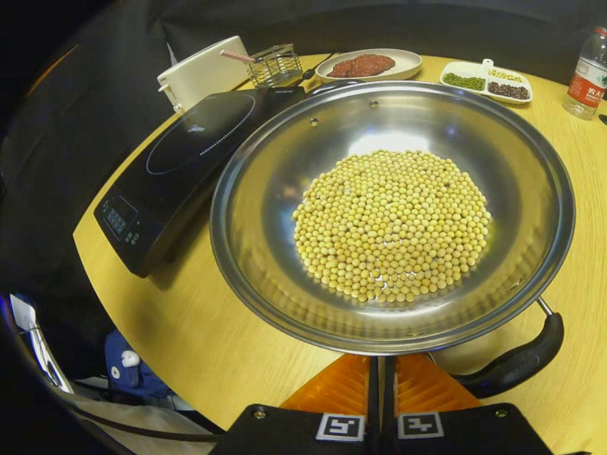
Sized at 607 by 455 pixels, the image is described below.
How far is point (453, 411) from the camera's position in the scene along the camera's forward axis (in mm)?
54

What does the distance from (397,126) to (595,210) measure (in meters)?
0.24

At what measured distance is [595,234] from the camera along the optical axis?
137 millimetres

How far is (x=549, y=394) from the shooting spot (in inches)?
3.54

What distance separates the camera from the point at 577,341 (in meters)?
0.10

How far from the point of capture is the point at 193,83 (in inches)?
19.14

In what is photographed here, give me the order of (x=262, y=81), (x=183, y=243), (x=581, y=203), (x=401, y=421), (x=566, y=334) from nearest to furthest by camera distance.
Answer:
(x=401, y=421) < (x=566, y=334) < (x=581, y=203) < (x=183, y=243) < (x=262, y=81)

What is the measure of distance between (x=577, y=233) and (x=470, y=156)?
14.5 cm

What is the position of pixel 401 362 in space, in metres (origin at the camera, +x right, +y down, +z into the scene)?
(0.042, 0.073, 0.103)

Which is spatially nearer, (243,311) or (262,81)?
(243,311)

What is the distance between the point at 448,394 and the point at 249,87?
714 mm

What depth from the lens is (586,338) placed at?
0.319 ft

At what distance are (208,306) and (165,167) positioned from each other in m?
0.22

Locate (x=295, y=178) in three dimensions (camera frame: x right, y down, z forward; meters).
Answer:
(-0.008, -0.046, 0.219)

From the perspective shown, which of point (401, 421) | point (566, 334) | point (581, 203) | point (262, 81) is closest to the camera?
point (401, 421)

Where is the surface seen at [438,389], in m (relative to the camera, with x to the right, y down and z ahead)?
(0.048, 0.074, 0.076)

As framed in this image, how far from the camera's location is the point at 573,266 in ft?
0.44

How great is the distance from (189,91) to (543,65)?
77.5cm

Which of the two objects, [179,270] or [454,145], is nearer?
[454,145]

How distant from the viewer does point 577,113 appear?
8.40 inches

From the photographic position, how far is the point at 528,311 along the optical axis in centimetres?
13.6

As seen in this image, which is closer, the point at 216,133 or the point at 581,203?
the point at 581,203

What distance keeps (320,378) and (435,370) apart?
5.2cm
